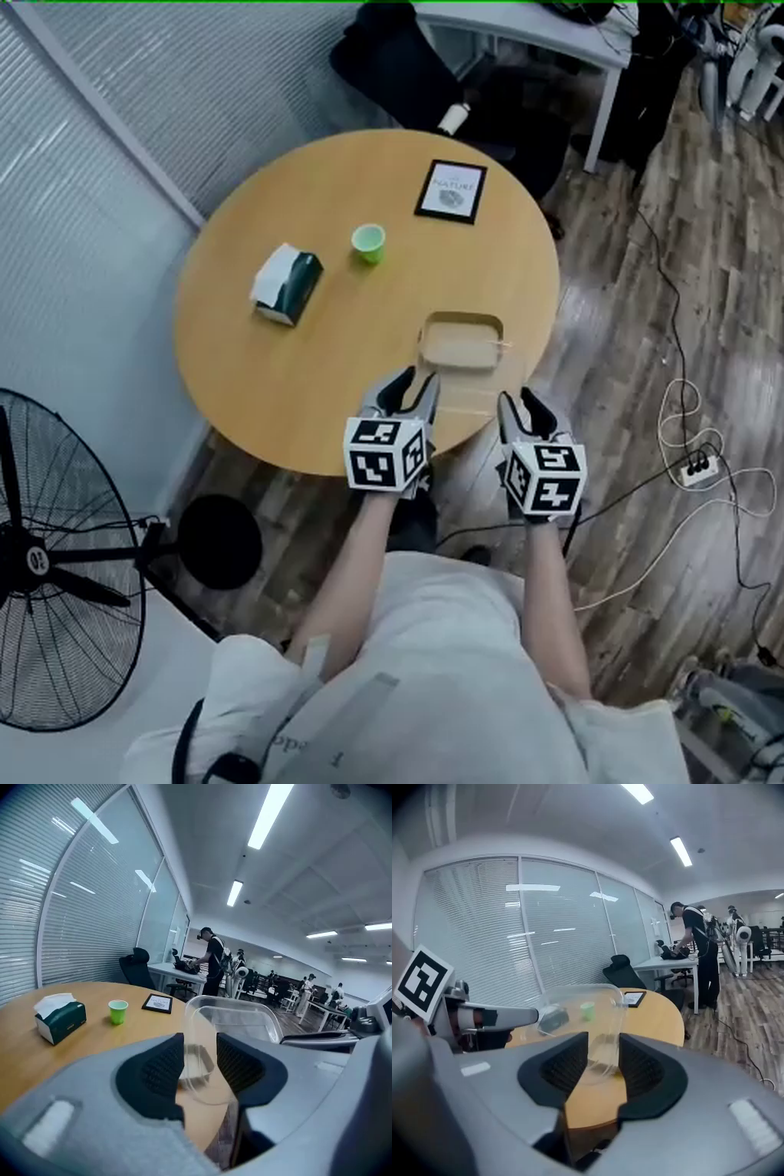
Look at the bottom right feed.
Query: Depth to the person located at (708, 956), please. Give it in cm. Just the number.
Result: 94
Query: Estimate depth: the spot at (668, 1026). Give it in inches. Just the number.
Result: 14
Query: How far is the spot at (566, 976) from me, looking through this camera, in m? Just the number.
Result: 1.21
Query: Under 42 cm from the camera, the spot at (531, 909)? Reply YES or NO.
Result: NO.
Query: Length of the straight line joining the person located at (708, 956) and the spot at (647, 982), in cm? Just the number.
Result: 128
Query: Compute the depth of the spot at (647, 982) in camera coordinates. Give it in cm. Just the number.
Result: 215
